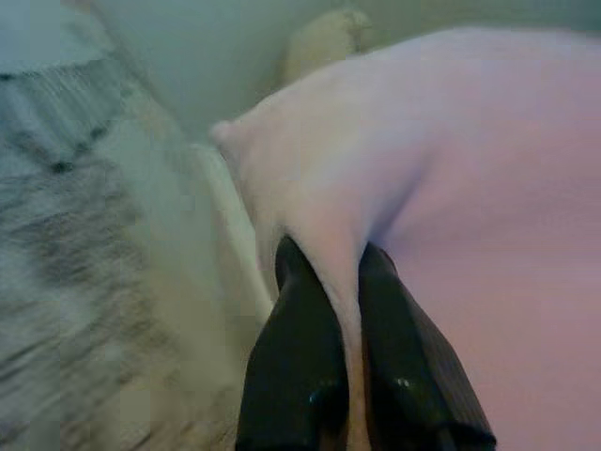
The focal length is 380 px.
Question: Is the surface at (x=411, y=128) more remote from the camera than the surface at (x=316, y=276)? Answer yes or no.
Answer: Yes.

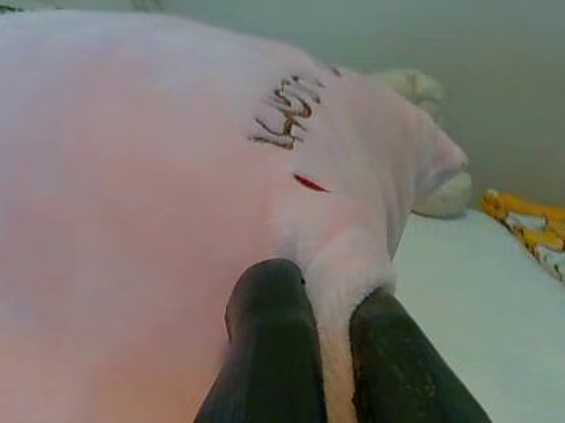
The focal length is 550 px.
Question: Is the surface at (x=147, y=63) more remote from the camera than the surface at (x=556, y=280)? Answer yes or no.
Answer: No.

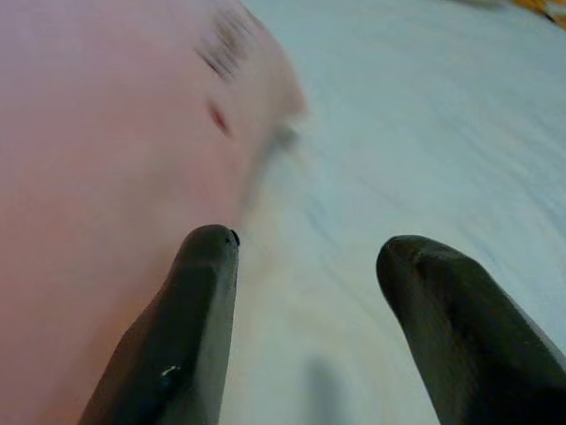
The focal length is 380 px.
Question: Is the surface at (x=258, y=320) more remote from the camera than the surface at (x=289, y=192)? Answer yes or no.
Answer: No.

